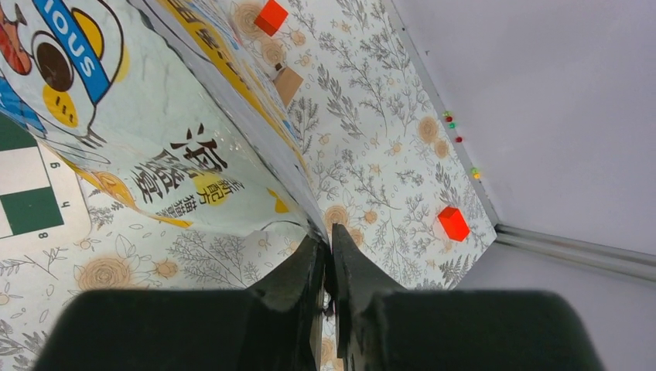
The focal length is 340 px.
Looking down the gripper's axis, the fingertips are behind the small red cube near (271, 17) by 30 cm.
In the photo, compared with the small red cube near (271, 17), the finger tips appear lower.
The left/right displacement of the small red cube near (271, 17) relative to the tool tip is 6 cm left.
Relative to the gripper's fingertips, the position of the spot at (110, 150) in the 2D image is higher.
